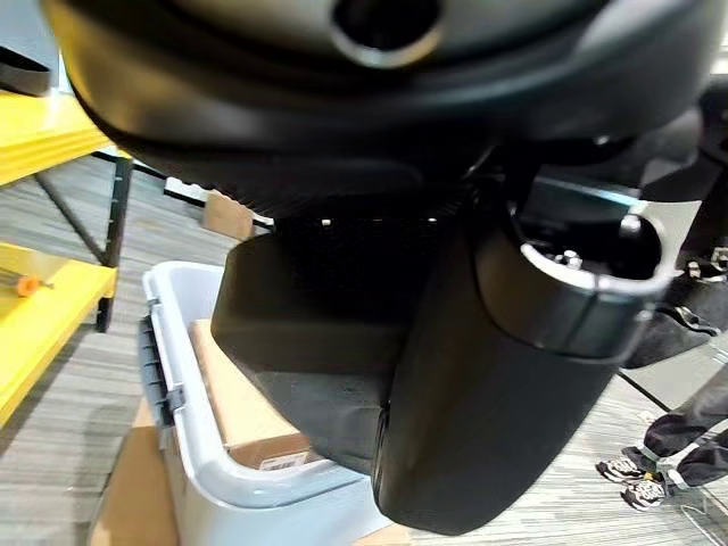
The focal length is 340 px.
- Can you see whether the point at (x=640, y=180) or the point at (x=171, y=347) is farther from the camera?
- the point at (x=171, y=347)
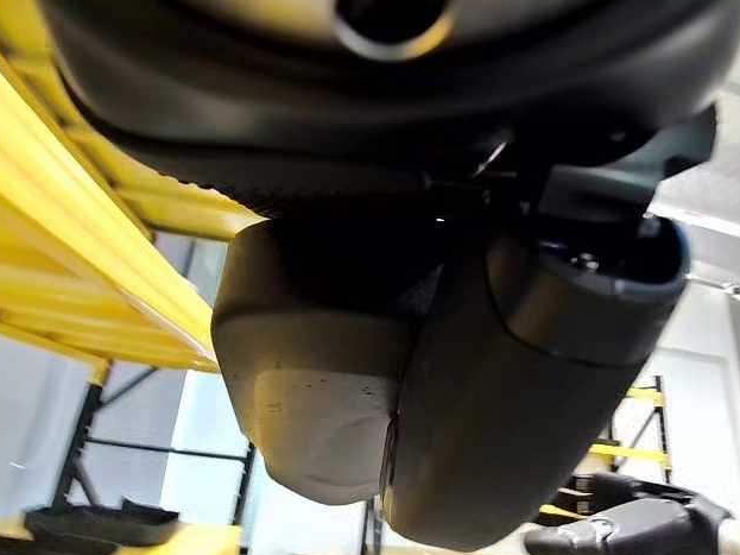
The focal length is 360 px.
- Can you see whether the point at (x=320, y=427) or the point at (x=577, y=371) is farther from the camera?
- the point at (x=320, y=427)
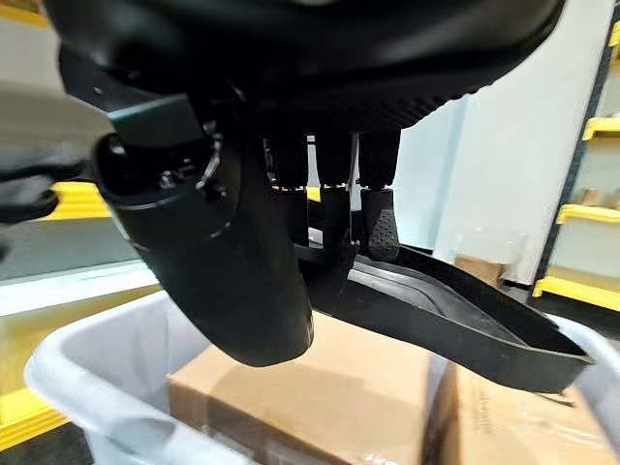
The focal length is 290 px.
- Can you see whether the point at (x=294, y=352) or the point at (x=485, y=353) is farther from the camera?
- the point at (x=485, y=353)
